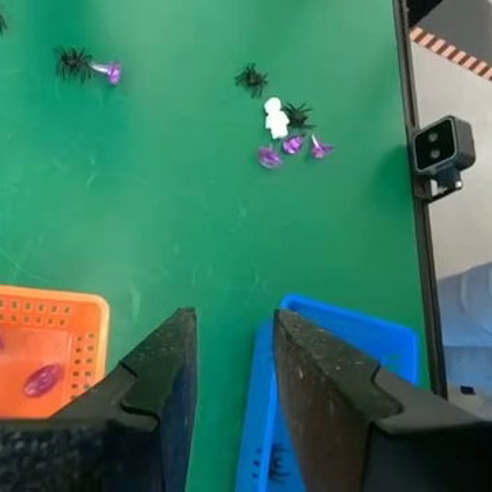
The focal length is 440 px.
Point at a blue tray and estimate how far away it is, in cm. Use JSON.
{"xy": [379, 336], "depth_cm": 31.4}
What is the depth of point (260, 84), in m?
0.40
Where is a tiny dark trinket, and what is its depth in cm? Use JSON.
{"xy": [252, 79], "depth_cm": 39.3}
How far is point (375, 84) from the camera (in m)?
0.45
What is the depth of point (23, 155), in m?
0.30
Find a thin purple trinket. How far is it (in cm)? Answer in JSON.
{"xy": [45, 376], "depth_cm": 26.9}
